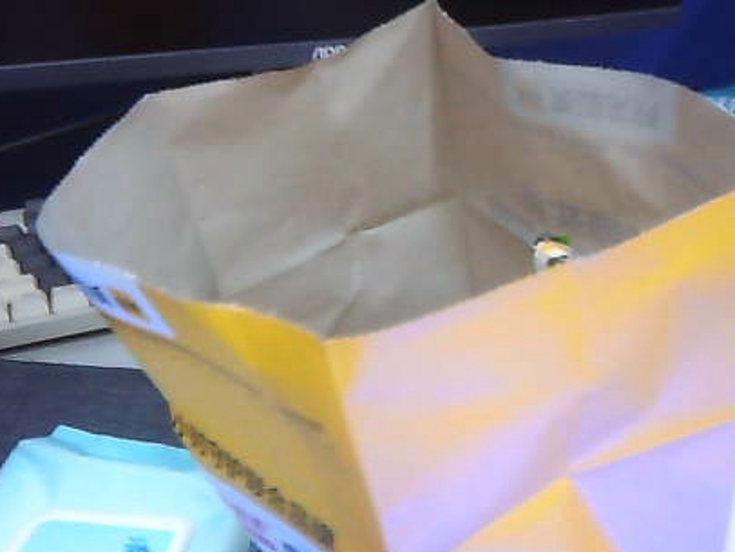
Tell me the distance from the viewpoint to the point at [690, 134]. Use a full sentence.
The camera is separated from the point at [690, 134] by 19.3 centimeters.
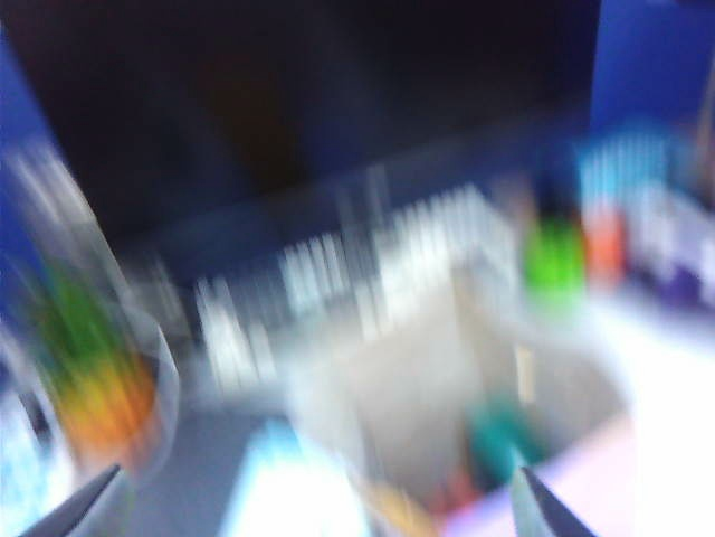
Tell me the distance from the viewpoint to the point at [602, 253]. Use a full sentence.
The camera is separated from the point at [602, 253] by 66.6 centimeters.
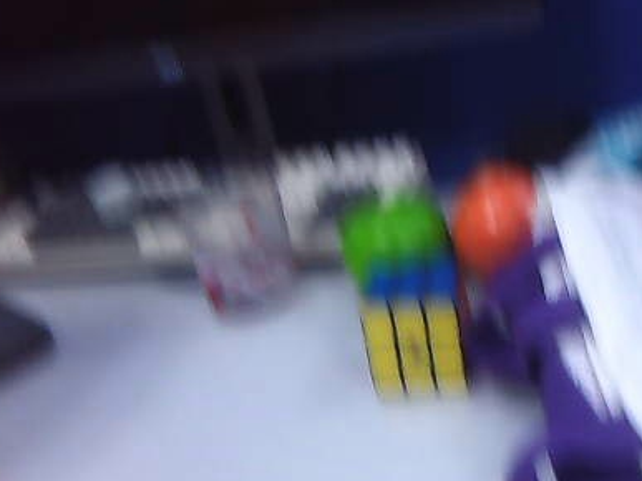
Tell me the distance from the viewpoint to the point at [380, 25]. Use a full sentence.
The camera is separated from the point at [380, 25] by 57.9 centimeters.
